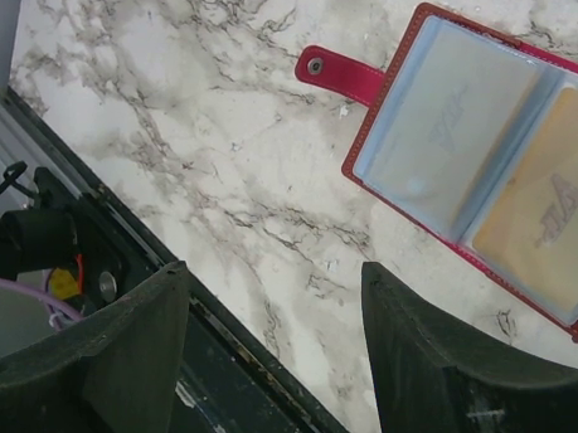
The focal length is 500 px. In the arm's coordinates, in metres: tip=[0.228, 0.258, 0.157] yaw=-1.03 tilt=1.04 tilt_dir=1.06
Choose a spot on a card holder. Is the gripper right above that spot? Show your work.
Card holder: at (521, 171)
Where the gripper would land: (452, 238)
Offset right in the picture ≈ 0.035 m
Offset up in the picture ≈ 0.033 m
Picture right, in the arm's axes = (cos(yaw), sin(yaw)) = (cos(-1.03), sin(-1.03)) = (0.515, -0.857)
Picture up, in the arm's axes = (-sin(yaw), cos(yaw)) = (0.857, 0.515)
Move = offset right × picture right + offset up × picture up = 0.035 × (0.515, -0.857) + 0.033 × (0.857, 0.515) = (0.046, -0.013) m
Goal = tip + move = (0.228, 0.258) + (0.046, -0.013) = (0.274, 0.245) m
Distance to move = √(0.046² + (-0.013)²) = 0.048 m
Lined up (within 0.02 m)? 0.048 ≥ 0.02, so no
